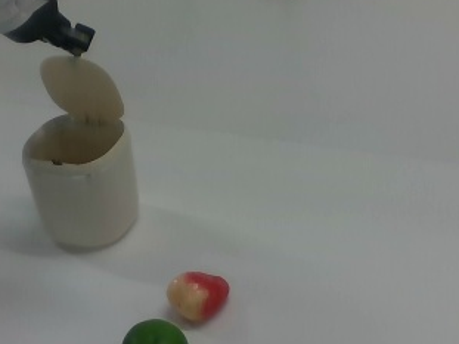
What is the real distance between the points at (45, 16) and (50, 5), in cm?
1.5
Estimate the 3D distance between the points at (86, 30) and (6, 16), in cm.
12.8
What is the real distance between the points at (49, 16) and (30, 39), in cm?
3.3
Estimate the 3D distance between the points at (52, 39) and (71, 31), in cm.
3.0
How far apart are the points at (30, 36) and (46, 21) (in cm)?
2.4
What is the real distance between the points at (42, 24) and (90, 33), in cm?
6.8
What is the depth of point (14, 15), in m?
0.927
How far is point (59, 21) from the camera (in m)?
1.005
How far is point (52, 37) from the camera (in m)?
1.038
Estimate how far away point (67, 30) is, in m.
1.020
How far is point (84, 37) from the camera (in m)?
1.025
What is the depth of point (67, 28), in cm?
102.0
